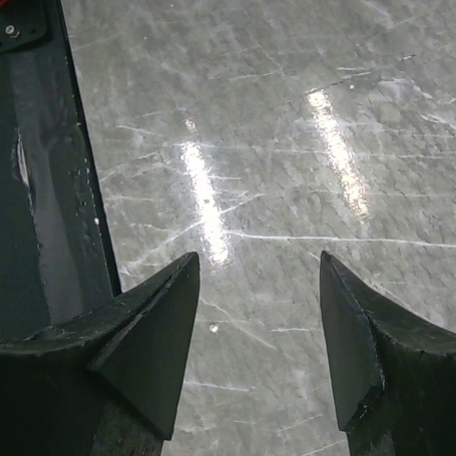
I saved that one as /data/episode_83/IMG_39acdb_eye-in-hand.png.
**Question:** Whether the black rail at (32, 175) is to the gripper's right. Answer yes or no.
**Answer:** no

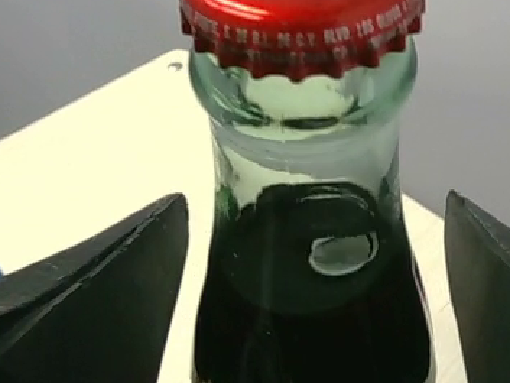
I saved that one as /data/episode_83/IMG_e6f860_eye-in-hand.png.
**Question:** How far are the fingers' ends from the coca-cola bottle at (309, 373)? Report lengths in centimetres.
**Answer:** 5.3

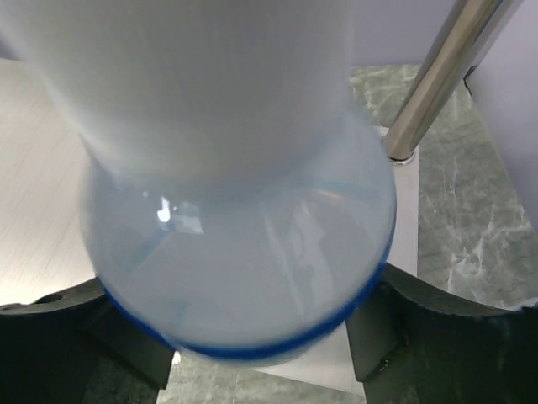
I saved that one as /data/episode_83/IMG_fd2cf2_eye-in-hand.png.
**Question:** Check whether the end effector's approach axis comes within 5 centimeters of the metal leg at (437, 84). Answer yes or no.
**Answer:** no

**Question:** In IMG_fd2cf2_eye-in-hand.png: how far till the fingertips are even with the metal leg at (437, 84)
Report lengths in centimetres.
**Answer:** 9.7

